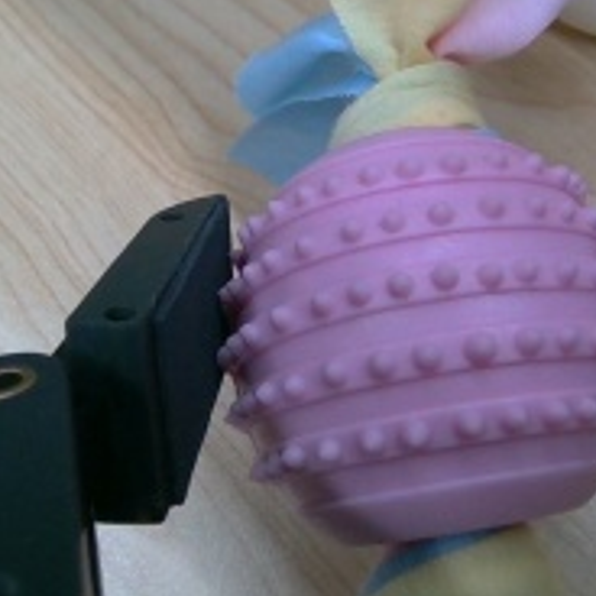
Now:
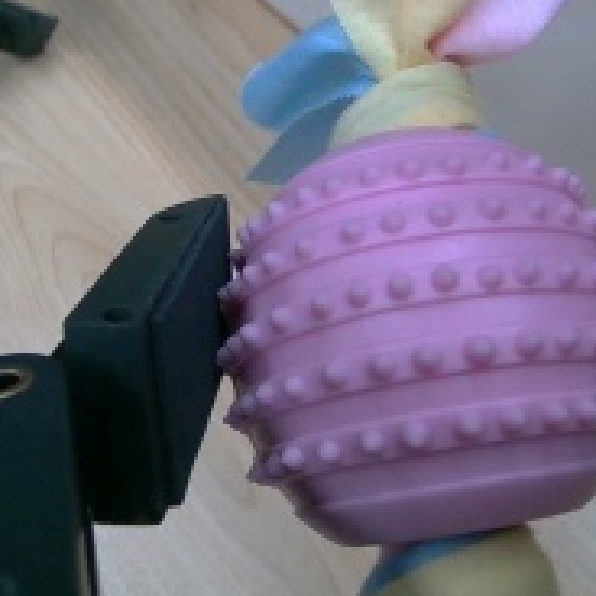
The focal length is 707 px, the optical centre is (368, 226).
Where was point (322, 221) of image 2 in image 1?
moved
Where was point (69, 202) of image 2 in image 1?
out of view
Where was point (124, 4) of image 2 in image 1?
out of view
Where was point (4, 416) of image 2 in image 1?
on the gripper
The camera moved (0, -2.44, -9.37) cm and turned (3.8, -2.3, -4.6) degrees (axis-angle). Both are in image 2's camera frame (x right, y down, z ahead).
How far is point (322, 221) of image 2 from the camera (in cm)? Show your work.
Match in image 1: it moved, so can't triangulate
Depth ≈ 8.2 cm
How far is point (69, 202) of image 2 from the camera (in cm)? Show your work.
Match in image 1: out of view, so can't triangulate
Depth ≈ 27.5 cm
